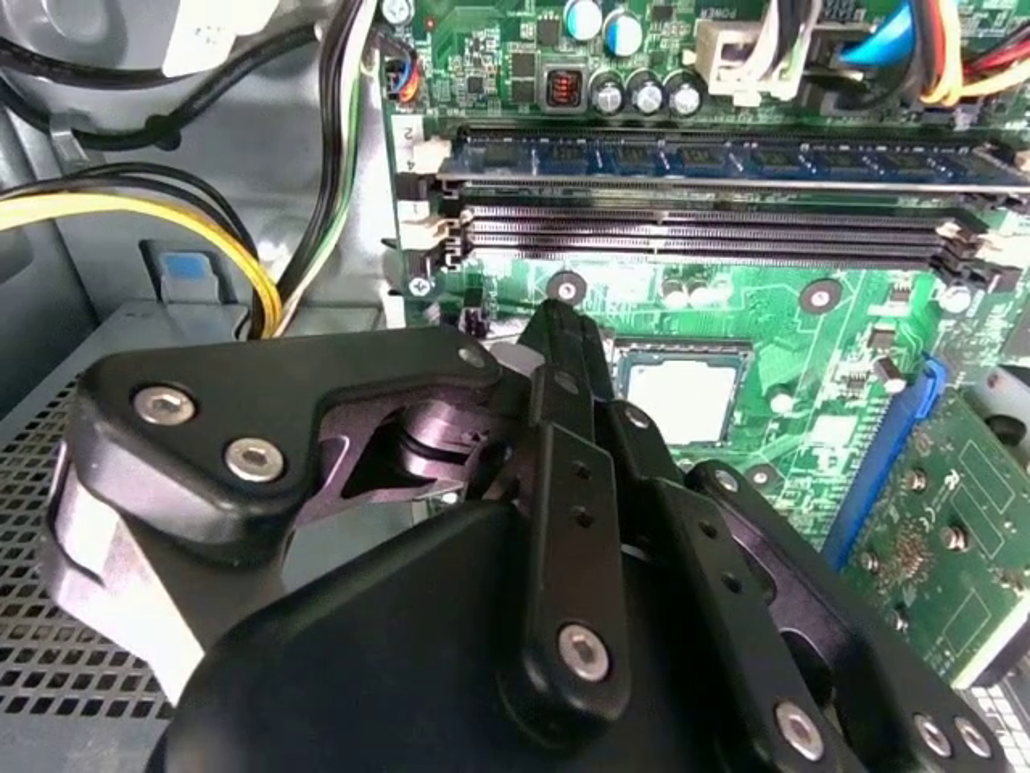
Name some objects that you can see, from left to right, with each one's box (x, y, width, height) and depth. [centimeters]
- yellow cable: [0, 193, 283, 145]; 10.7 cm
- black cable: [0, 24, 317, 127]; 17.2 cm
- black cable: [0, 37, 185, 53]; 10.4 cm
- black cable: [277, 0, 85, 298]; 14.4 cm
- black cable: [369, 26, 49, 69]; 14.2 cm
- green motherboard: [383, 0, 647, 686]; 18.6 cm
- green circuit board: [388, 0, 642, 132]; 15.2 cm
- green circuit board: [433, 259, 595, 287]; 21.0 cm
- blue RAM module: [438, 138, 592, 58]; 14.0 cm
- white power connector: [695, 19, 116, 87]; 12.8 cm
- green circuit board: [845, 390, 185, 298]; 18.3 cm

